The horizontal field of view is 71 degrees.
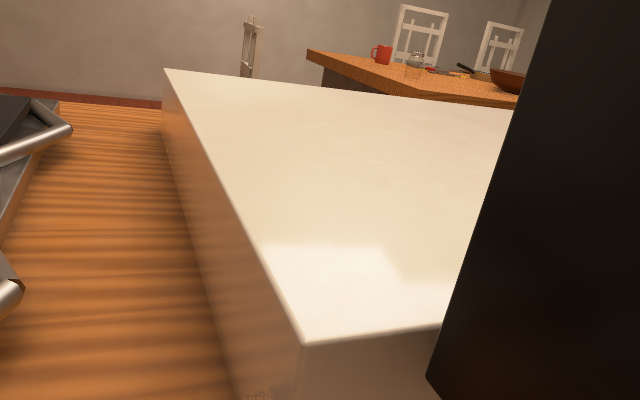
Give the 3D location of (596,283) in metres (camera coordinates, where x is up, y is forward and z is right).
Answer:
(-0.016, 0.084, 0.052)

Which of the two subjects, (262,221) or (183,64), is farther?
(183,64)

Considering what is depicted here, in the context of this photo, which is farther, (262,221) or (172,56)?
(172,56)

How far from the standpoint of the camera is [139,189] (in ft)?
1.350

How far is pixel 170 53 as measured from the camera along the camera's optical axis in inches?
179.07

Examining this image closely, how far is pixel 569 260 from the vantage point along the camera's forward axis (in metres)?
0.090

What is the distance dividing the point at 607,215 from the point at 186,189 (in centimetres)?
33.0

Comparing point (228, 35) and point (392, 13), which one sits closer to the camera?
point (228, 35)

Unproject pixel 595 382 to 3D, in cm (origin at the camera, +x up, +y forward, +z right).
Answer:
(-3.4, 8.4, 5.2)

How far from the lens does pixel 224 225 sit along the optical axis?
0.239m

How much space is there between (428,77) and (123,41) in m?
3.382

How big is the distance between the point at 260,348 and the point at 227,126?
222 millimetres

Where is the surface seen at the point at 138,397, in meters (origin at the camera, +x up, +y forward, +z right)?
(-0.090, 0.204, -0.082)

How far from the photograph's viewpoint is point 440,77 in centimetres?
232.7

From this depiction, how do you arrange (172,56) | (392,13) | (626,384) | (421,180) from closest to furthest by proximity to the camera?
(626,384)
(421,180)
(172,56)
(392,13)

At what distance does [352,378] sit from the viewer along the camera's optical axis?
153mm

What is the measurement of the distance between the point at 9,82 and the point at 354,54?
11.543 ft

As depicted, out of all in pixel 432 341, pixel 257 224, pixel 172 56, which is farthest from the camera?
pixel 172 56

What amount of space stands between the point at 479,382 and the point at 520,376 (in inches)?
0.54

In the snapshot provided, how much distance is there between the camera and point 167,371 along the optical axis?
0.221 metres

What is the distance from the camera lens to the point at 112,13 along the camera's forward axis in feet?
13.851

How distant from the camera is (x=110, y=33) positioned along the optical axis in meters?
4.282

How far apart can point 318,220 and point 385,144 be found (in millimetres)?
193
